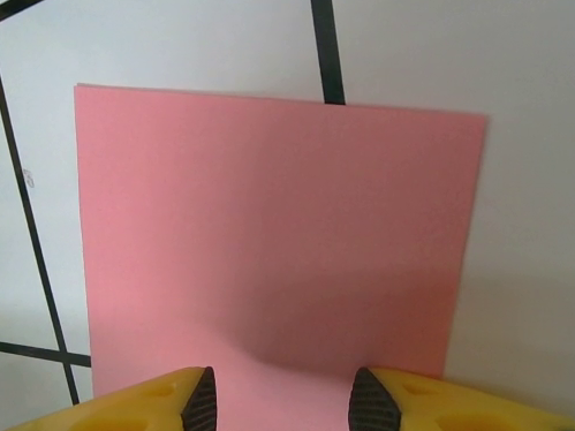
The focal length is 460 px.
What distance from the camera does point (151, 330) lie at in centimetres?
11.7

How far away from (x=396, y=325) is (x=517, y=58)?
49 mm

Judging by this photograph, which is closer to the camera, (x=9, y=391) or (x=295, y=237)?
(x=295, y=237)

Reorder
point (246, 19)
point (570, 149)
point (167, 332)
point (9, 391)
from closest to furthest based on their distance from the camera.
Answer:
point (570, 149)
point (246, 19)
point (167, 332)
point (9, 391)

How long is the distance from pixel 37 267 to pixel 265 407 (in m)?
0.08

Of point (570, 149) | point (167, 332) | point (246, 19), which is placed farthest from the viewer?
point (167, 332)

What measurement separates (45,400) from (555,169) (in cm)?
16.2

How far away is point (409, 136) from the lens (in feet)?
0.25

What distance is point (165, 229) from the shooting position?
107mm

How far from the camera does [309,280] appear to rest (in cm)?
9.2

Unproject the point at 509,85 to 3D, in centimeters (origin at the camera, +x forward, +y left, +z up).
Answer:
(6.8, -3.3, 1.9)

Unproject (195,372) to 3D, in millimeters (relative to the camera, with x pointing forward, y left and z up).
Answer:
(85, 17, -30)

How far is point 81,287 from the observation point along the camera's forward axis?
0.13m

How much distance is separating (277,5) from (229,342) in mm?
72

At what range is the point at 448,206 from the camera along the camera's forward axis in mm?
76

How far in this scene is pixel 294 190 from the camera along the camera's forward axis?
8.9cm

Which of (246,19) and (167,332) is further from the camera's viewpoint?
(167,332)

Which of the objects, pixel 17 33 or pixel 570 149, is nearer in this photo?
pixel 570 149

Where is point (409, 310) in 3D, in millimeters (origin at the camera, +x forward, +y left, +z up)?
(83, -22, -17)

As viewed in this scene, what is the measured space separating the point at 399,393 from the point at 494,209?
34 mm

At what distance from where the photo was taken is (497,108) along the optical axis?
70 millimetres

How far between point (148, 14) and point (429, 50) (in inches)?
2.37

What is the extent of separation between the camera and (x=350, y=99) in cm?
8.0
